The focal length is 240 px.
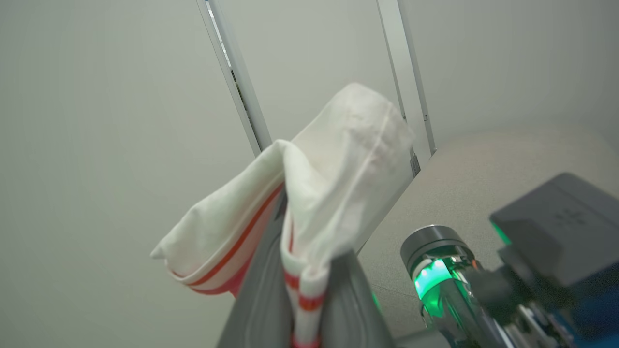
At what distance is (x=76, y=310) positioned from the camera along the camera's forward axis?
38.1cm

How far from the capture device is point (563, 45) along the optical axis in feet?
2.64

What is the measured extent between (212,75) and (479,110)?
1109mm

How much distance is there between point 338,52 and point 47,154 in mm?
948

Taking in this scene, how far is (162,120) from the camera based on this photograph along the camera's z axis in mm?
504

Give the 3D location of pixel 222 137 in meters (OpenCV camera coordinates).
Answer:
(-0.222, -0.070, 0.603)

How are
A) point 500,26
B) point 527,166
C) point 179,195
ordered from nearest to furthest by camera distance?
point 179,195 → point 527,166 → point 500,26

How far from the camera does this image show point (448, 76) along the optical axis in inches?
41.40

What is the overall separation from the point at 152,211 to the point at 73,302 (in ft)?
0.63

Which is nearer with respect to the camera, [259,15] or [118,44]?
[118,44]

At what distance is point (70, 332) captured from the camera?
0.37m

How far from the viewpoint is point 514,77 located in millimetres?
958

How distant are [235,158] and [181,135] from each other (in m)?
0.14

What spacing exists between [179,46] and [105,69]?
164 mm

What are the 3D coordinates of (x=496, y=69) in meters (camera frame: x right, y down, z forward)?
(0.791, -0.403, 0.968)

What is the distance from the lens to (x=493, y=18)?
902mm

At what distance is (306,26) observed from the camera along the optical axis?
84.4cm

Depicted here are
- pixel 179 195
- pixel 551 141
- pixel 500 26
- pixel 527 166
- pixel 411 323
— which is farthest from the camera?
pixel 500 26

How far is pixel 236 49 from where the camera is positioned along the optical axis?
63.6 centimetres

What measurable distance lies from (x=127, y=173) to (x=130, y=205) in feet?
0.21

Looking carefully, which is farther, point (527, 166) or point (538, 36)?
point (538, 36)

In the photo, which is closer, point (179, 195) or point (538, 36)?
point (179, 195)

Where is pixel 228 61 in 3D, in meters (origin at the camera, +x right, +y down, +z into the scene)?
(-0.212, -0.275, 0.622)
